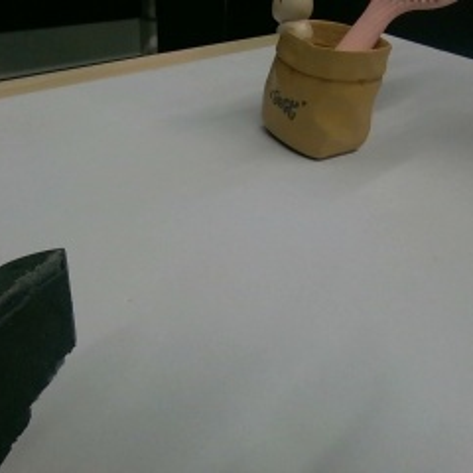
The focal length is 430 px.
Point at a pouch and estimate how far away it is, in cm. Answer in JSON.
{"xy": [328, 93], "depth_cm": 28.0}
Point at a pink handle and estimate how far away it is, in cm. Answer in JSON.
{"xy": [375, 22], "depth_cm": 29.3}
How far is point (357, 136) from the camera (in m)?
0.313
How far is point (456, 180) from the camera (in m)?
0.311
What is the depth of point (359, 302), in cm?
20.7
